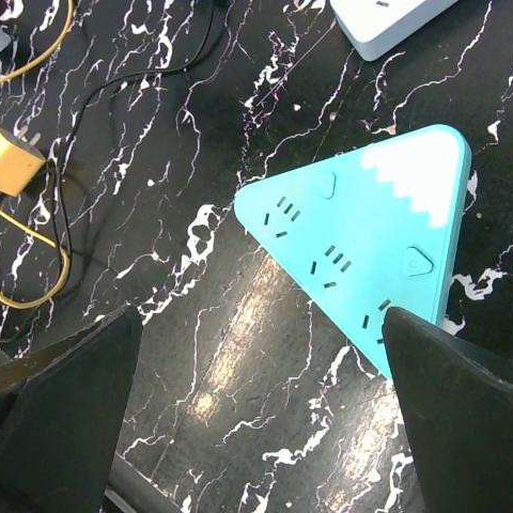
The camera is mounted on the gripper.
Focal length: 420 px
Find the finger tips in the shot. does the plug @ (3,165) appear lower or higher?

higher

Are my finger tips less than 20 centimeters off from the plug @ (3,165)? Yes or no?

no

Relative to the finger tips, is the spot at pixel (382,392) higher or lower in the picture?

lower

